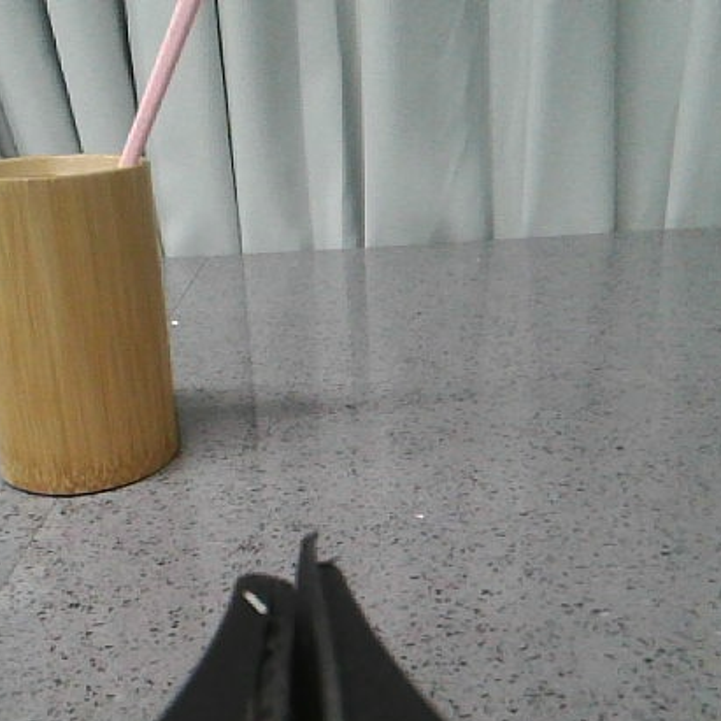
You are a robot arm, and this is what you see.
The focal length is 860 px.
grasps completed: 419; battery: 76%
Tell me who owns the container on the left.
Can't tell from the photo.

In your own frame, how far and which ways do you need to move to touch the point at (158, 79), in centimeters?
left 5.0 cm; up 6.9 cm; forward 25.9 cm

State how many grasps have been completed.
419 grasps

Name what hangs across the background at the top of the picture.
It is a pale, pleated curtain.

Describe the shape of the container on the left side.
It is a cylinder that is open at the top.

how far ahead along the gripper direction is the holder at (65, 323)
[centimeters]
22.7 cm

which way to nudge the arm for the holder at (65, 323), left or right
left

